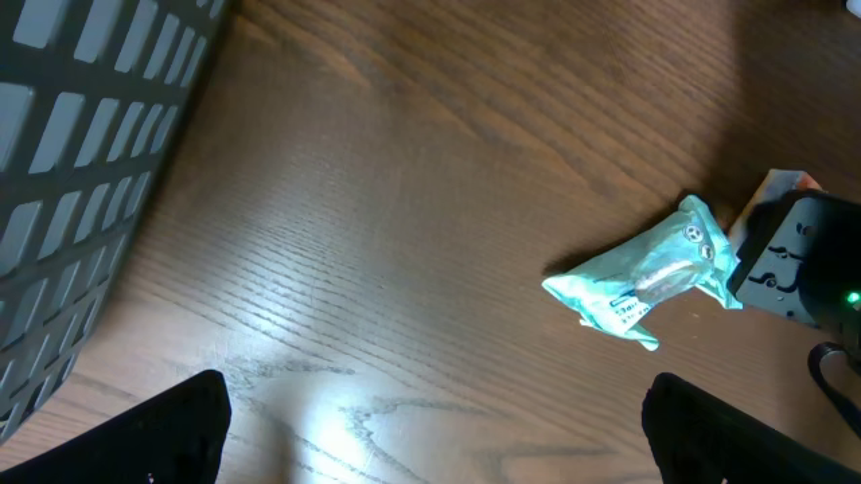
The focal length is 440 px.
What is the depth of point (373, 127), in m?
0.278
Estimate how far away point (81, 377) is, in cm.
28.7
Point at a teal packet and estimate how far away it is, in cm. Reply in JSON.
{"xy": [677, 257], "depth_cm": 28.2}
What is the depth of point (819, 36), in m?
0.304
